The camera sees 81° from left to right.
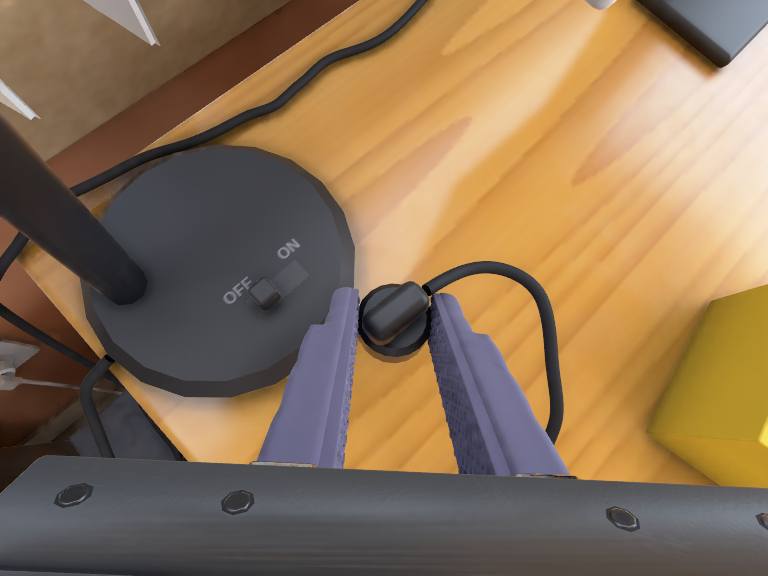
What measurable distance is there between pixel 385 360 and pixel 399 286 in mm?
36

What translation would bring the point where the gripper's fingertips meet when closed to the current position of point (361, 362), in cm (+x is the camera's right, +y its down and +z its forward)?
(-1.8, 3.1, 5.2)

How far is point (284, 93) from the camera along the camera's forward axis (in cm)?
29.4

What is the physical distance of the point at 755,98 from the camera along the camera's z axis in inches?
13.34

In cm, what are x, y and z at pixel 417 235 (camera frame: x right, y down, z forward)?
(2.1, -3.3, 28.4)

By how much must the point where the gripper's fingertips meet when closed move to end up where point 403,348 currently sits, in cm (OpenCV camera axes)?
(0.4, 1.3, -1.5)

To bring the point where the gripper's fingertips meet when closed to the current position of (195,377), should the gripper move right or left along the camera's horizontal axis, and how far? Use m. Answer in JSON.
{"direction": "left", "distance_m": 0.100}

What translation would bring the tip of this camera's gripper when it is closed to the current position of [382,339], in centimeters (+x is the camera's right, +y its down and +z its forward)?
(-0.5, 0.8, -2.6)

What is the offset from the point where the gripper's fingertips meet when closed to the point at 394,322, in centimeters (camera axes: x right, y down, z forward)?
(0.0, 0.2, -2.6)

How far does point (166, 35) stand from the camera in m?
0.409

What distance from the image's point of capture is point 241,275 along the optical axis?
244 mm

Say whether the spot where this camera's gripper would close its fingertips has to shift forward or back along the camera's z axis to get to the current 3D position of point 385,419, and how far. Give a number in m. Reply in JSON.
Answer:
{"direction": "forward", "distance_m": 0.045}

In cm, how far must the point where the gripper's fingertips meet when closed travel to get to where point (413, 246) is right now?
8.4

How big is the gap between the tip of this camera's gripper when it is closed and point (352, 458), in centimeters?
9.2

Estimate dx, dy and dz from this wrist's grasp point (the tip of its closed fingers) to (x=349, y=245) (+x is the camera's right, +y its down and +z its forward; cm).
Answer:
(-2.4, -3.7, 5.2)

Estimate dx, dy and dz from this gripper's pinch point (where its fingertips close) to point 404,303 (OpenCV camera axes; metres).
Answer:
(0.004, -0.006, -0.023)

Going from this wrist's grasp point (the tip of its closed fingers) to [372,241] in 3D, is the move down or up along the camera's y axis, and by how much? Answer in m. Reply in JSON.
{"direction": "up", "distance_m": 0.041}

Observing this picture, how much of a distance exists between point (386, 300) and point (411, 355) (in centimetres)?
3.1

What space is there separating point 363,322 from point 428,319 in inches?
1.23

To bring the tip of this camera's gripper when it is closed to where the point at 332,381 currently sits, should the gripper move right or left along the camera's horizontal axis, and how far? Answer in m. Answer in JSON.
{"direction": "left", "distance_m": 0.019}
